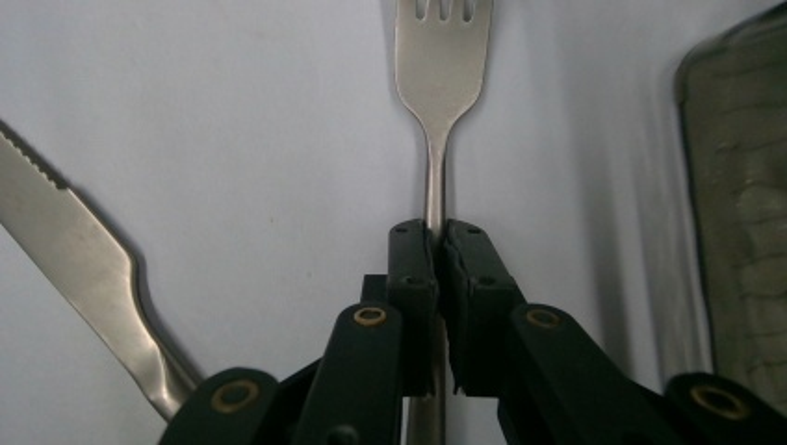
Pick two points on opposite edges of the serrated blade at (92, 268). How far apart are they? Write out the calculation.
Actual size ≈ 2.0 cm
Opposite edges: (62, 294), (121, 245)
Size in the image = √((121 − 62)² + (294 − 245)²) = 77 px
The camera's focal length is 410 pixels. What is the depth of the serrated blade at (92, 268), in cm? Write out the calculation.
Distance = focal length × actual size ÷ size in the image = 410 × 2.0 ÷ 77 = 10.6 cm
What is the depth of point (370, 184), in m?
0.106
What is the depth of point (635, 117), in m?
0.106
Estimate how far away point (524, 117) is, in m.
0.105
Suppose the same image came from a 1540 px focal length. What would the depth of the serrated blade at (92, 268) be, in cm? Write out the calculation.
Distance = focal length × actual size ÷ size in the image = 1540 × 2.0 ÷ 77 = 40.0 cm
